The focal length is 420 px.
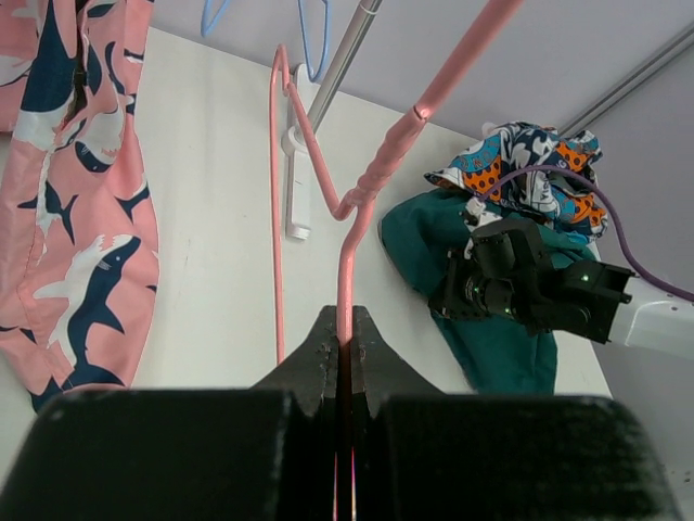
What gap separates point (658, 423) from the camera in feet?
2.670

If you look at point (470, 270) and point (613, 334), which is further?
point (470, 270)

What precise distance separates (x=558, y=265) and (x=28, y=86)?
0.634 m

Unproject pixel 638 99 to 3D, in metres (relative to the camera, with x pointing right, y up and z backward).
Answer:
(0.643, 0.368, -0.915)

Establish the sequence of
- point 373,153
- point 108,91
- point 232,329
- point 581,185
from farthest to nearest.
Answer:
point 373,153, point 581,185, point 232,329, point 108,91

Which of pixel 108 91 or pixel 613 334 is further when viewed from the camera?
pixel 613 334

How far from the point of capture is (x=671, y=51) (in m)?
0.844

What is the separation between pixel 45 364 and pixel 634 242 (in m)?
1.042

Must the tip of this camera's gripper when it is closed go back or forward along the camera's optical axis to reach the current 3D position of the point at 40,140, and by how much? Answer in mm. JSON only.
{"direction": "forward", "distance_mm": 118}

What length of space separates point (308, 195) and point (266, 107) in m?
0.190

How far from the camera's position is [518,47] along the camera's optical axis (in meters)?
0.806

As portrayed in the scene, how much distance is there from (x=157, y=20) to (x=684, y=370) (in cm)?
112.5

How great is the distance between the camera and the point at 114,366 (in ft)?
1.372

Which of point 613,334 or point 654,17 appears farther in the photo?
point 654,17

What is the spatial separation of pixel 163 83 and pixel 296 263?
13.45 inches

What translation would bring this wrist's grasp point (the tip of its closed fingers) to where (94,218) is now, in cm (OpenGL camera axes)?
(-24.6, 6.4, -26.2)

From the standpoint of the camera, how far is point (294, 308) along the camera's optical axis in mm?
570

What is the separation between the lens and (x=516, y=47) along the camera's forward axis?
80.5 centimetres

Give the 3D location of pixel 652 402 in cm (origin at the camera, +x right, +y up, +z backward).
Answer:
(60.8, -27.1, -82.7)

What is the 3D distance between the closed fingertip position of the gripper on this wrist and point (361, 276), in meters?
0.504

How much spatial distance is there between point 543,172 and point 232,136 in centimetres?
49.4

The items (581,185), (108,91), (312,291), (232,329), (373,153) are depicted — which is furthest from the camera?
(373,153)

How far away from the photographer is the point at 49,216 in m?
0.325

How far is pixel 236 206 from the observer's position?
23.46 inches

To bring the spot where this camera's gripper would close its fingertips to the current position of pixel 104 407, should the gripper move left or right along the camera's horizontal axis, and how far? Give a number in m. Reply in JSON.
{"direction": "left", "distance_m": 0.017}

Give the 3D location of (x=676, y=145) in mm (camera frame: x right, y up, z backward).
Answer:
(669, 244, -843)

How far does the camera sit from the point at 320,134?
2.467 feet
